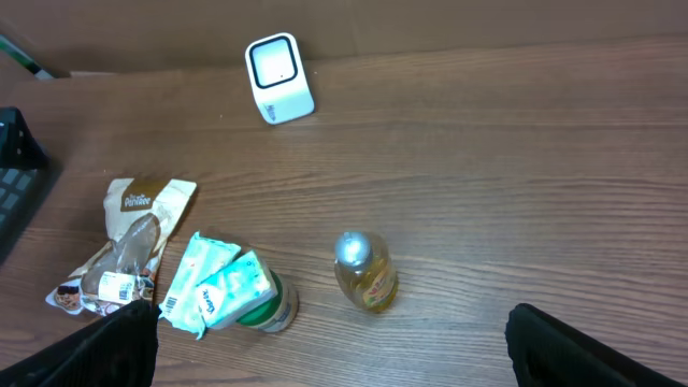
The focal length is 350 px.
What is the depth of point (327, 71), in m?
0.643
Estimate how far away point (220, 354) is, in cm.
43.7
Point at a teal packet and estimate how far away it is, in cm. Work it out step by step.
Position in the image: (209, 254)
Endpoints: (177, 328), (215, 240)
Apparent size = √((215 − 177)² + (328 − 240)²) = 96 px
Actual size ≈ 12.2 cm
Depth = focal length × actual size ÷ apparent size = 350 × 12.2 ÷ 96 = 44.5 cm
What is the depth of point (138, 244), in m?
0.499
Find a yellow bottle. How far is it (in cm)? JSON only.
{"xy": [363, 269], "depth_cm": 30.5}
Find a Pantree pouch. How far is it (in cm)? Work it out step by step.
Position in the image: (113, 280)
Endpoints: (92, 311), (165, 181)
Apparent size = √((165 − 92)² + (311 − 181)²) = 149 px
Actual size ≈ 20.8 cm
Depth = focal length × actual size ÷ apparent size = 350 × 20.8 ÷ 149 = 48.9 cm
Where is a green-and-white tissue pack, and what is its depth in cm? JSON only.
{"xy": [238, 289], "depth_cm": 35.4}
